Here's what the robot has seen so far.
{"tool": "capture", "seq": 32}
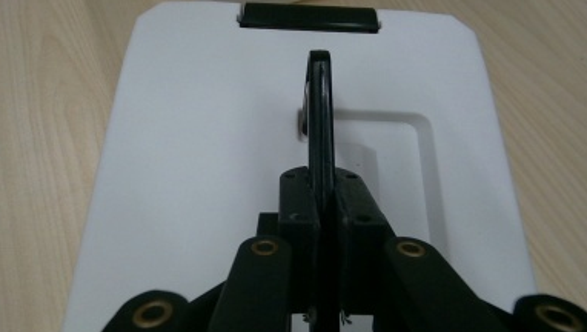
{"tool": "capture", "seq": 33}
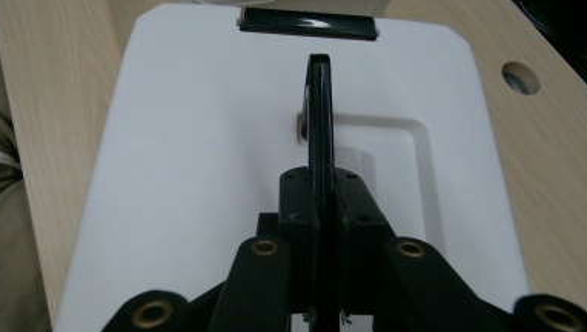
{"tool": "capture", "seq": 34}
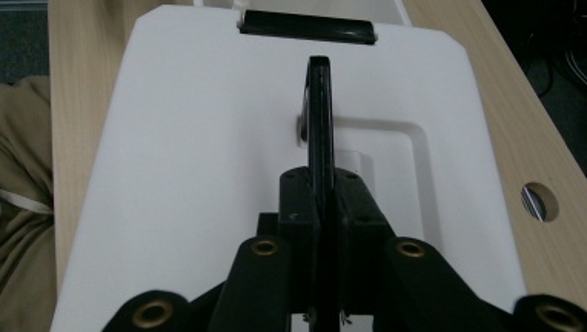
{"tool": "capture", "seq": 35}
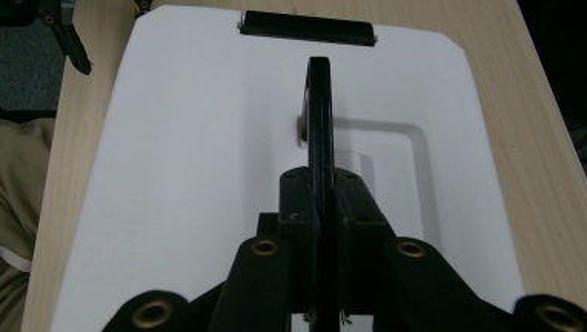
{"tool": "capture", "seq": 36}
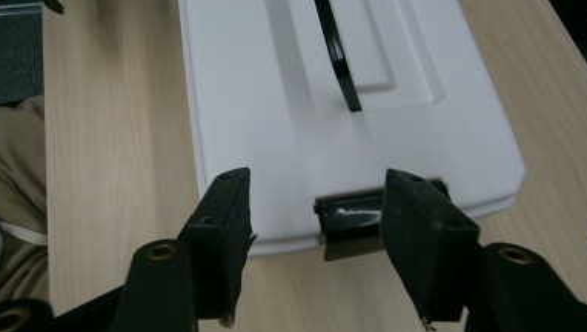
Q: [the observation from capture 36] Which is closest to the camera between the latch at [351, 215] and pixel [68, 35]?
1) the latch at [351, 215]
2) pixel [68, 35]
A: 1
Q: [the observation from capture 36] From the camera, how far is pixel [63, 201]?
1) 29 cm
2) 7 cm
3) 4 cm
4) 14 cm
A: 1
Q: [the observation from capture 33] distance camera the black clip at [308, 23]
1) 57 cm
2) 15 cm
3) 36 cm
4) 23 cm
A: 2
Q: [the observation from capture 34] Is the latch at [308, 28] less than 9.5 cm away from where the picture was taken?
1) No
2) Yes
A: 1
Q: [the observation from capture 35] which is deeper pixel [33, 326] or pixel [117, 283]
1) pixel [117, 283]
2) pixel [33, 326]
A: 2
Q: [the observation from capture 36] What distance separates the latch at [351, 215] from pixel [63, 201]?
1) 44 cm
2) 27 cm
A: 2
